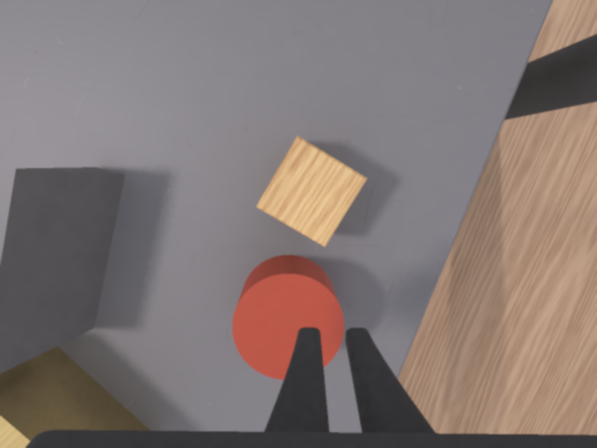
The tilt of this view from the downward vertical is 9 degrees.
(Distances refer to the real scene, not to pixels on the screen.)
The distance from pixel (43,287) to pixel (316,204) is 0.117 m.
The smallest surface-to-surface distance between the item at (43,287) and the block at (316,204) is 0.067 m.
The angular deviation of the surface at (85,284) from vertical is 14 degrees.
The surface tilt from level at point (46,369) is 90 degrees.
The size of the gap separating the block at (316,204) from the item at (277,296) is 0.014 m.
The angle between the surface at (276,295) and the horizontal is 0 degrees.
